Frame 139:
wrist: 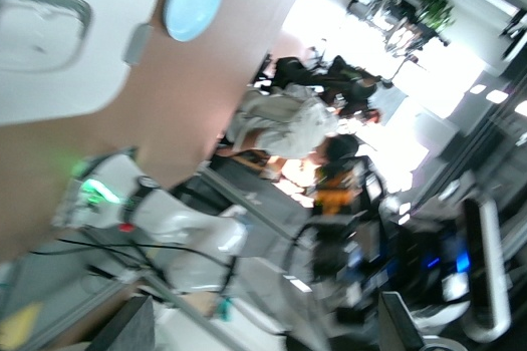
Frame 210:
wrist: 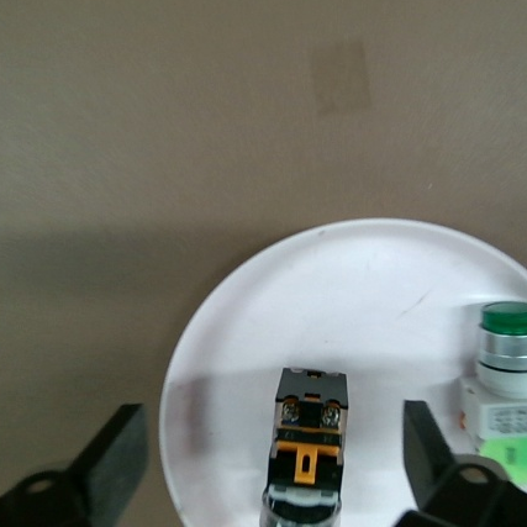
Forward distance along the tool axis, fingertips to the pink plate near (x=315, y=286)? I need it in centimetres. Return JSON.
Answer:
{"answer_cm": 5}
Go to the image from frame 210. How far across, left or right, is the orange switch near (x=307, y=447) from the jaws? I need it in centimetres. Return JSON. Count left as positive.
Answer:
{"left_cm": -1}
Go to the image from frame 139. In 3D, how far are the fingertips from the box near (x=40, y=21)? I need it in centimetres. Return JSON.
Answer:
{"answer_cm": 41}
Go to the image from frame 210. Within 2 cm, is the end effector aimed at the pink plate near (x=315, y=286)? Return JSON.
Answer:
{"answer": false}
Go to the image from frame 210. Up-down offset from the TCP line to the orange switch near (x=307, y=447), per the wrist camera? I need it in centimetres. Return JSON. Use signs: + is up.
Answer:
{"up_cm": -2}
